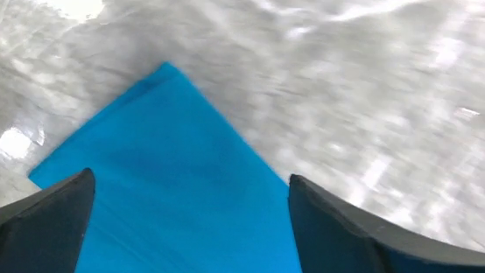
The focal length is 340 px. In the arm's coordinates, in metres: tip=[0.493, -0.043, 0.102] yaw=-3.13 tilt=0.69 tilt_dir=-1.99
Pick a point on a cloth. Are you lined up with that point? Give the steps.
Cloth: at (188, 260)
Where the gripper would land, going straight down: (153, 133)
Gap right in the image ≈ 0.025 m
Gap up in the image ≈ -0.104 m
Image right, in the arm's axes = (cos(yaw), sin(yaw)) = (cos(-3.13), sin(-3.13)) = (-1.000, -0.012)
Image up, in the arm's axes = (-sin(yaw), cos(yaw)) = (0.012, -1.000)
Move = gap right × image right + gap up × image up = 0.025 × (-1.000, -0.012) + (-0.104) × (0.012, -1.000) = (-0.026, 0.104) m
New position = tip + move = (0.493, -0.043) + (-0.026, 0.104) = (0.467, 0.061) m
Distance to move = √((-0.026)² + 0.104²) = 0.107 m
Lined up (within 0.02 m)? 0.107 ≥ 0.02, so no
